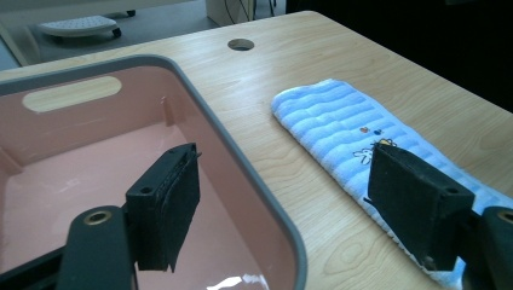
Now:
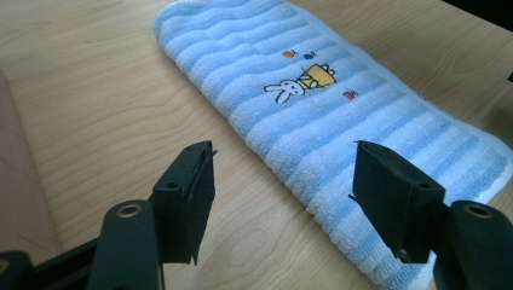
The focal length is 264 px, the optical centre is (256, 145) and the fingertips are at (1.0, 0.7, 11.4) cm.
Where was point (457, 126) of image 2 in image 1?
[484, 189]
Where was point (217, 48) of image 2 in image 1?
[318, 124]
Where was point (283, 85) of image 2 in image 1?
[364, 152]
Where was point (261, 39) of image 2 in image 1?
[344, 118]
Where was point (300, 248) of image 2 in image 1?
[384, 256]
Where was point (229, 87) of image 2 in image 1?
[332, 152]
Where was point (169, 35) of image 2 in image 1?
[285, 112]
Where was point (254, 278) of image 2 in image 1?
[358, 272]
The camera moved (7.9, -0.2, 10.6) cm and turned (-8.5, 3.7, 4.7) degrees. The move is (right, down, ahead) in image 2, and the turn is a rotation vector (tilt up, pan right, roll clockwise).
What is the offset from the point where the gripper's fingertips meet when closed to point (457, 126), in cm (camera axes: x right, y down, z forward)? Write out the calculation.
Match in image 1: (484, 189)
Lens distortion: small
Without the rotation = (484, 189) rotated by (8.5, -3.7, -4.7) degrees = (455, 131)
Parallax in y = 131 - 126 = 5 px, too small to triangulate
Depth by eye ≈ 17.4 cm
Right of the camera ≈ 13.4 cm
Down from the camera ≈ -1.3 cm
Offset = (right, down, depth) - fingertips = (13.4, -1.3, 17.4) - (1.0, 0.7, 11.4) = (12.4, -2.0, 6.0) cm
Would closing now pinch that exact spot? no
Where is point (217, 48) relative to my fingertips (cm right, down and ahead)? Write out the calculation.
Match in image 1: (318, 124)
Lens distortion: small
Without the rotation = (318, 124) rotated by (8.5, -3.7, -4.7) degrees = (298, 80)
Parallax in x = 298 - 217 = 81 px
Pixels from centre = 298 - 256 = 42 px
Depth = (focal length * move right - pixels from centre * move ahead) / parallax = (264 * 7.9 - 42 * 10.6) / 81 = (2085.6 - 445.2) / 81 = 1640.4 / 81 = 20.3 cm
Right of the camera = (x - centre x) * depth / focal length = (217 - 256) * 20.3 / 264 = -3.0 cm
Down from the camera = (y - centre y) * depth / focal length = (48 - 145) * 20.3 / 264 = -7.5 cm
Offset = (right, down, depth) - fingertips = (-3.0, -7.5, 20.3) - (1.0, 0.7, 11.4) = (-4.0, -8.2, 8.9) cm
Would closing now pinch that exact spot? no
